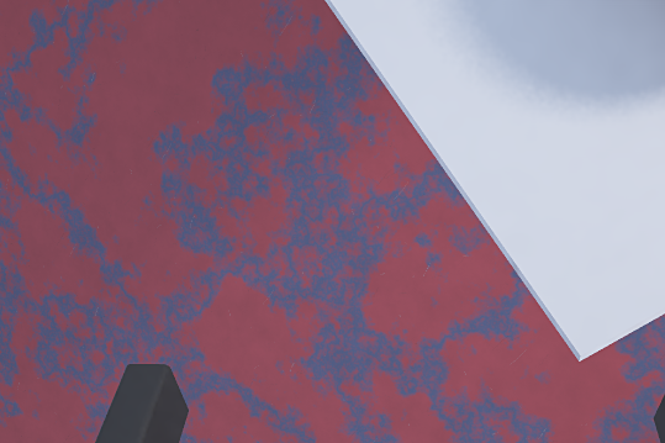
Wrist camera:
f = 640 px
Relative to the jaws, the side-to-side position of the spot at pixel x=573, y=98 is 0.046 meters to the right.
Projected onto the approach axis, the distance from the fingertips to the spot at pixel x=573, y=98 comes to 0.102 meters.
